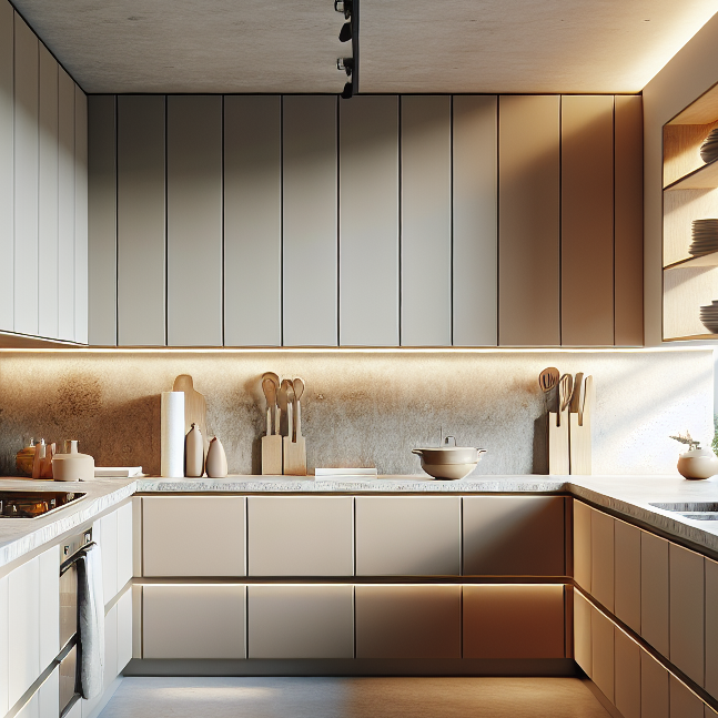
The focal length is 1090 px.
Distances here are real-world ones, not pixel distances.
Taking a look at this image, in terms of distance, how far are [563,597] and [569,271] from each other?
5.13 feet

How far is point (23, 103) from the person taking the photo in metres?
4.21

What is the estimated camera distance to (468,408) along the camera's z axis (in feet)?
18.7

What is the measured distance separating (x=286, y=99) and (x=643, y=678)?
3.17 m

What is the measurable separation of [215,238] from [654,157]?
82.9 inches

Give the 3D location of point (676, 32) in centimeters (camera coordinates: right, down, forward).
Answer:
(129, -132, 453)

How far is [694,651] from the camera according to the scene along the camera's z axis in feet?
10.5

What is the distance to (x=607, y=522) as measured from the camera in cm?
435

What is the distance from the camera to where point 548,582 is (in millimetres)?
5031

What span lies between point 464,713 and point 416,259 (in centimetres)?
214

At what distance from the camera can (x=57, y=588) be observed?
11.5 ft

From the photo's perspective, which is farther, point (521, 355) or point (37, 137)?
point (521, 355)

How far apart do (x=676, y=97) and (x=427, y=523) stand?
85.1 inches

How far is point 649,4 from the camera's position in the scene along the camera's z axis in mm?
4175

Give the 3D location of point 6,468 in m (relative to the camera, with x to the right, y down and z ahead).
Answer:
(-1.81, 0.56, 5.59)

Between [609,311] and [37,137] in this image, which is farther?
[609,311]

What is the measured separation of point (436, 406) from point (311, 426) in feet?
2.17

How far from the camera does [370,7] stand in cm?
414

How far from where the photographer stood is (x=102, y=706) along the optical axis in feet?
14.7

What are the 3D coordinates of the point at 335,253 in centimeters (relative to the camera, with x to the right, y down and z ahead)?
(-11, -51, 532)
